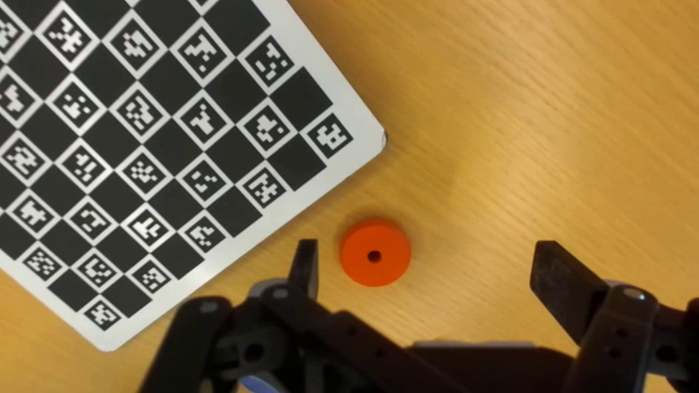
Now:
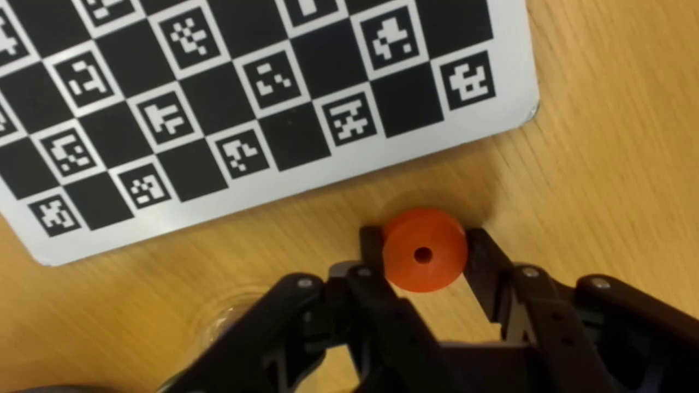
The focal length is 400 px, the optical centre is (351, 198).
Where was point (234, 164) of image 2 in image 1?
[202, 242]
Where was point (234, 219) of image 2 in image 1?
[222, 279]
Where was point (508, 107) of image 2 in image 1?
[366, 143]
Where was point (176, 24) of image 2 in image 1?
[132, 168]
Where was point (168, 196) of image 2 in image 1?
[168, 278]
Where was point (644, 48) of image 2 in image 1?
[461, 60]
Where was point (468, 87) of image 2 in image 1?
[332, 140]
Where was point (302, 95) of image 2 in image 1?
[227, 183]
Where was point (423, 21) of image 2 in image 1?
[283, 110]
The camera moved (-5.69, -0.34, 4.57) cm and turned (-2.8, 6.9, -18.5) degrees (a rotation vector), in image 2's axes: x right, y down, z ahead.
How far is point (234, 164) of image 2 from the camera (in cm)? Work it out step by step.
In image 1: (202, 242)
Lens distortion: small
Corrected for the turn = (202, 242) rotated by (2.8, -6.9, 18.5) degrees = (142, 164)
Disparity in x = 142 - 234 = -92 px
Pixels from centre = 142 - 351 = -209 px
Depth = (focal length * move right - pixels from centre * move ahead) / disparity = (400 * (-5.69) - (-209) * 4.57) / (-92) = (-2276 - (-955.13)) / (-92) = -1320.87 / (-92) = 14.4 cm
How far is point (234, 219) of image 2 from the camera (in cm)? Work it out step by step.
In image 1: (222, 279)
Lens distortion: small
Corrected for the turn = (222, 279) rotated by (2.8, -6.9, 18.5) degrees = (151, 208)
Disparity in x = 151 - 234 = -83 px
Pixels from centre = 151 - 351 = -200 px
Depth = (focal length * move right - pixels from centre * move ahead) / disparity = (400 * (-5.69) - (-200) * 4.57) / (-83) = (-2276 - (-914)) / (-83) = -1362 / (-83) = 16.4 cm
